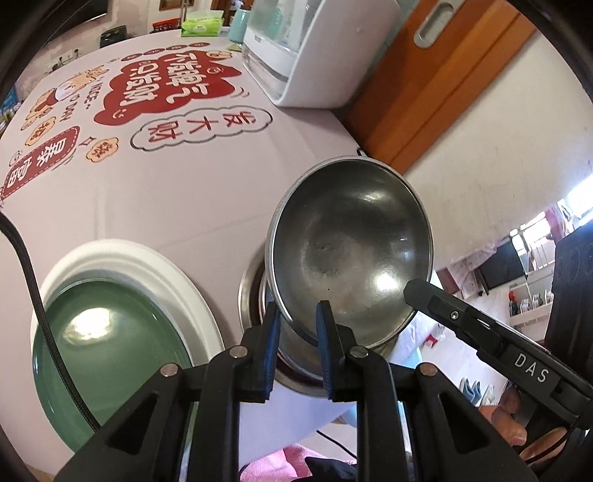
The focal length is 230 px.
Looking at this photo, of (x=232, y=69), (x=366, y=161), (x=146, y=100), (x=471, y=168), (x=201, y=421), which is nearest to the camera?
(x=201, y=421)

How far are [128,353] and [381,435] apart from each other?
0.647 feet

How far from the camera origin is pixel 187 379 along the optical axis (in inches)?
2.60

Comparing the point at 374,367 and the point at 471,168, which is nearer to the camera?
the point at 374,367

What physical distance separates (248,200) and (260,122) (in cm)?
15.5

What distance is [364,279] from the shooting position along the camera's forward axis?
15.1 cm

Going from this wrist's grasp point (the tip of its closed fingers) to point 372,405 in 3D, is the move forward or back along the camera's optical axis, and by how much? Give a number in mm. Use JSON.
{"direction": "back", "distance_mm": 80}

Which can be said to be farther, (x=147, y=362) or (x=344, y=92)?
(x=344, y=92)

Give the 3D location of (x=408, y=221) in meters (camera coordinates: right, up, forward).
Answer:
(0.077, 0.020, 0.140)

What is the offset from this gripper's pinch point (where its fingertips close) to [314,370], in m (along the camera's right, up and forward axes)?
(0.014, -0.053, 0.023)

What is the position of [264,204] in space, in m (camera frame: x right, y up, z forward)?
(-0.035, 0.054, 0.254)

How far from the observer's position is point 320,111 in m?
0.37

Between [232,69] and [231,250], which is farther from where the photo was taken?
[232,69]

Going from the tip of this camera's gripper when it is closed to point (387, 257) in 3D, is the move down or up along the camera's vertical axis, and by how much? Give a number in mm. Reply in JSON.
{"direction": "up", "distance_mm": 31}

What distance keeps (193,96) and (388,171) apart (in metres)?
0.36

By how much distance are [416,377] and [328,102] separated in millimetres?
421

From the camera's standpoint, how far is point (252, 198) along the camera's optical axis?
252 millimetres

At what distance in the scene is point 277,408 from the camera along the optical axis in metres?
0.17

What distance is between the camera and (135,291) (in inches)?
5.98

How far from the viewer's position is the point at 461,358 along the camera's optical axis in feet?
3.63

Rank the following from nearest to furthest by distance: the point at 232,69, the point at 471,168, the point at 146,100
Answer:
the point at 471,168
the point at 146,100
the point at 232,69

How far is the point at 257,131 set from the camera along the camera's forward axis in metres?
0.30

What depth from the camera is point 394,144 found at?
1.011 feet

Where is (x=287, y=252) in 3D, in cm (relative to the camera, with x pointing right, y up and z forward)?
(-0.5, 0.0, 13.8)

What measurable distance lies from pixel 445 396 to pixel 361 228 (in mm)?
118

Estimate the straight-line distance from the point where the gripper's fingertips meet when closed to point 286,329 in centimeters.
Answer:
3.3

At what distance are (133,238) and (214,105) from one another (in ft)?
0.83
